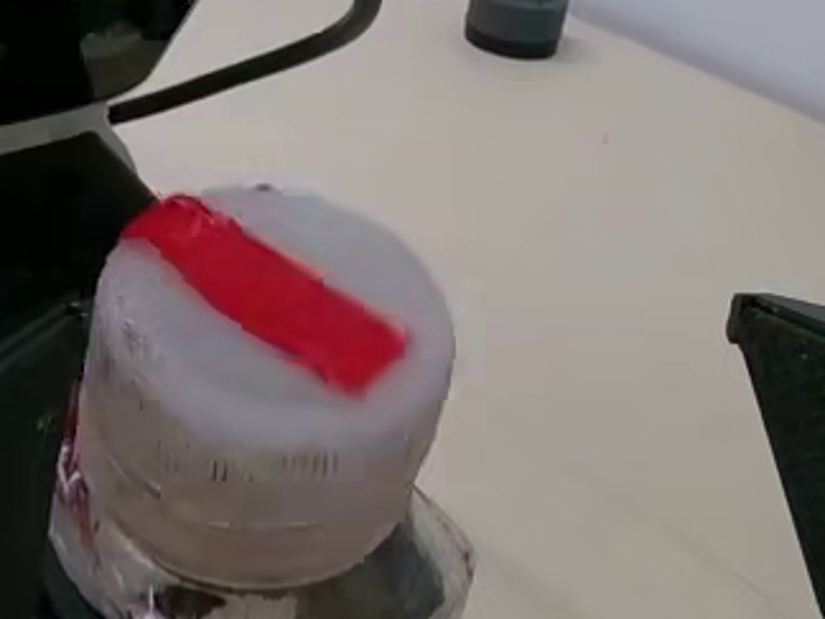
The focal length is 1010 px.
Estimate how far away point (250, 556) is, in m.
0.116
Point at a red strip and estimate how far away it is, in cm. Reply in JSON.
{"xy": [248, 281], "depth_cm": 11.8}
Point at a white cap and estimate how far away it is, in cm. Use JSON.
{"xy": [258, 477], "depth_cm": 10.7}
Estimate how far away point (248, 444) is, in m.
0.106
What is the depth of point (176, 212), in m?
0.123
